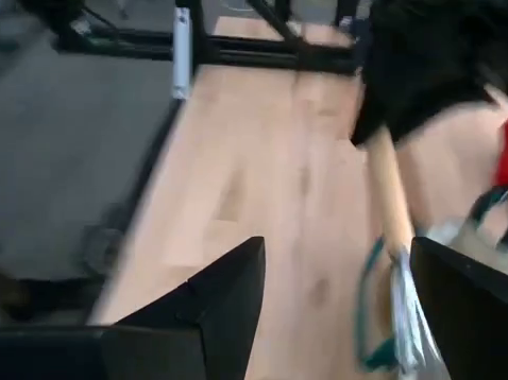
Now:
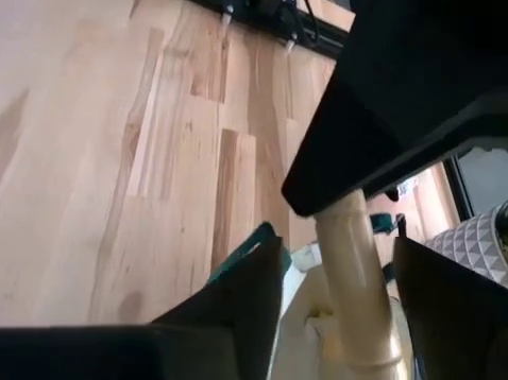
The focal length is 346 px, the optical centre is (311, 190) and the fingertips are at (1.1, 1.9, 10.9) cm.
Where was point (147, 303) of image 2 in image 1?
[330, 285]
